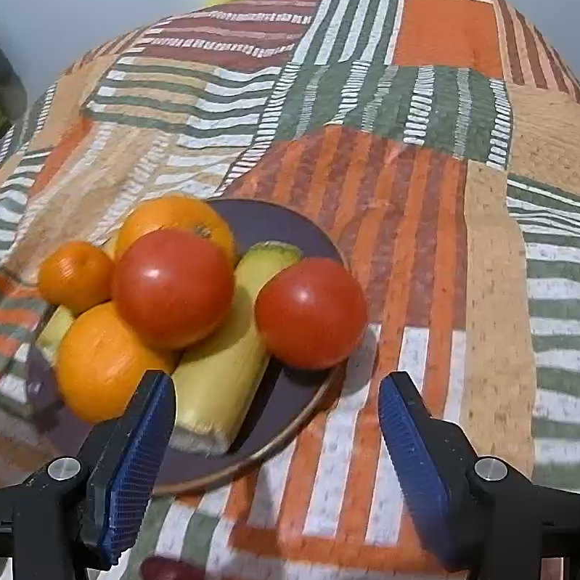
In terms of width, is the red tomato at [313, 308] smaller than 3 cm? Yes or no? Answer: no
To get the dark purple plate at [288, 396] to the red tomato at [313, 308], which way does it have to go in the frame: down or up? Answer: up
